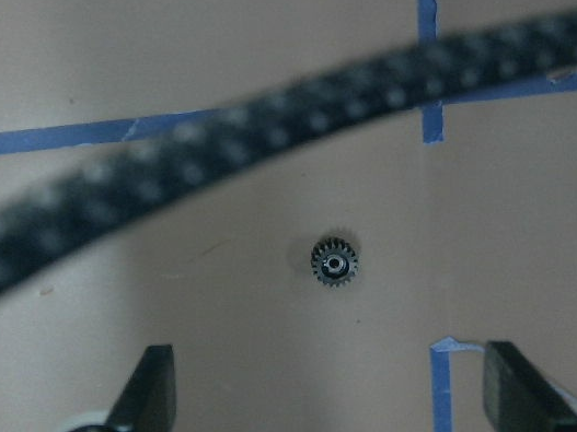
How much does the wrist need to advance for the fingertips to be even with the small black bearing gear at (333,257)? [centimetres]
approx. 8 cm
